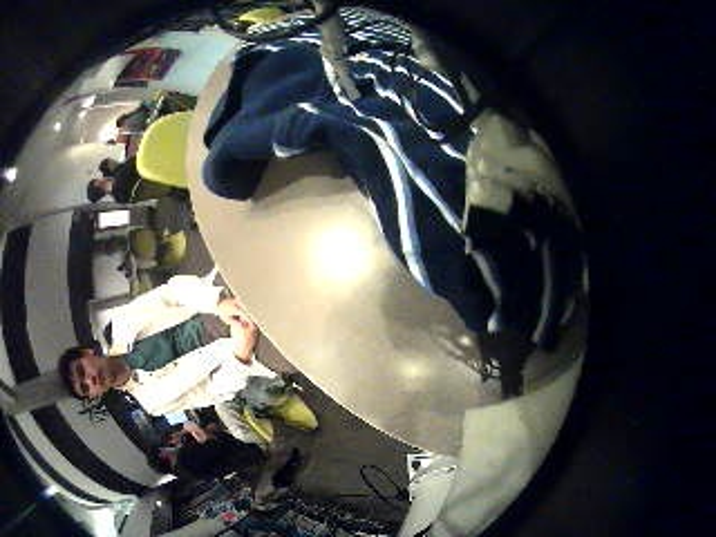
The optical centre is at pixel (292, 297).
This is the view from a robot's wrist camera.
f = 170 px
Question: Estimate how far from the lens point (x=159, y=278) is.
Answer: 273.7 cm

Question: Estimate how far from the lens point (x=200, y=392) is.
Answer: 54.0 cm

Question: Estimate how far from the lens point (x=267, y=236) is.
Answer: 13.0 cm

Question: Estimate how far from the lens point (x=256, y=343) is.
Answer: 52.4 cm

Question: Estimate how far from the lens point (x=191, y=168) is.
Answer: 19.8 cm

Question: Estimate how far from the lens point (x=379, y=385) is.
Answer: 9.7 cm

